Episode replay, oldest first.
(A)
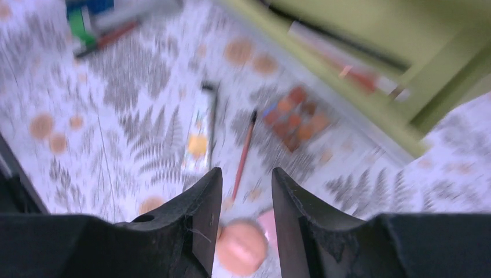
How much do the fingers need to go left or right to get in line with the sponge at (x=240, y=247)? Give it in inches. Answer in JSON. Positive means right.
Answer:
{"right_in": -0.3}
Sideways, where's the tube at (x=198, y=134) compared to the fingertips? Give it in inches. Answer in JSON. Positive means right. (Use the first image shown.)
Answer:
{"right_in": -2.4}
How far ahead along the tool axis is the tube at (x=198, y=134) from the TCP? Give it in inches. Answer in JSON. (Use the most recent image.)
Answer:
{"result_in": 4.9}
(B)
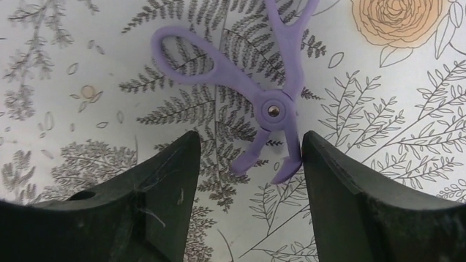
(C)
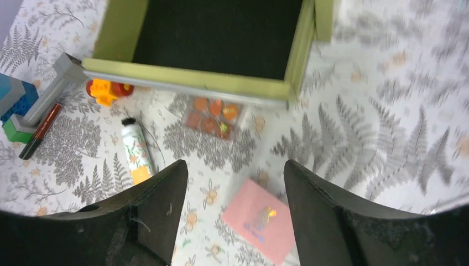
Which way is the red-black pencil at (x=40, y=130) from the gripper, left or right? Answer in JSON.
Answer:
{"result": "left"}
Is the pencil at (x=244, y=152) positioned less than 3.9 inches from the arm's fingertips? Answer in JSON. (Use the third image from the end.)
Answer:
{"result": false}
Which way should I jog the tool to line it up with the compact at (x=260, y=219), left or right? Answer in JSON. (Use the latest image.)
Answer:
{"result": "right"}
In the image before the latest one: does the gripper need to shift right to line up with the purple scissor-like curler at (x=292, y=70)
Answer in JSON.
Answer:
{"result": true}
